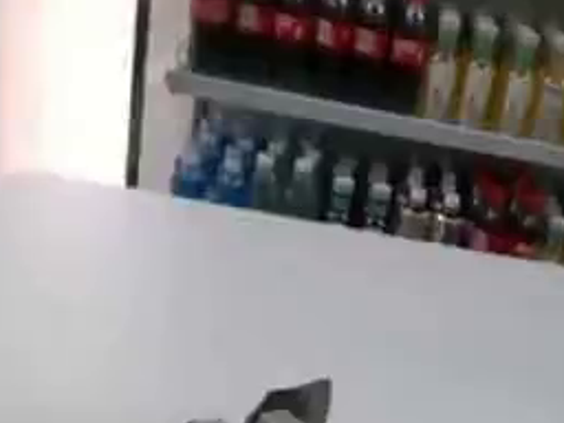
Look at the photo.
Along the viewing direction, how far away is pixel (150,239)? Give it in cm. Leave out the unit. 57.7
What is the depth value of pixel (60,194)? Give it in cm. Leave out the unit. 63.0
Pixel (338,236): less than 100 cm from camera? yep
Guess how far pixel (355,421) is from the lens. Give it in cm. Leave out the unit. 39.5
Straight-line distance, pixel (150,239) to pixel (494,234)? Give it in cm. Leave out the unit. 95.9
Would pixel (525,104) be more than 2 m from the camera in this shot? nope
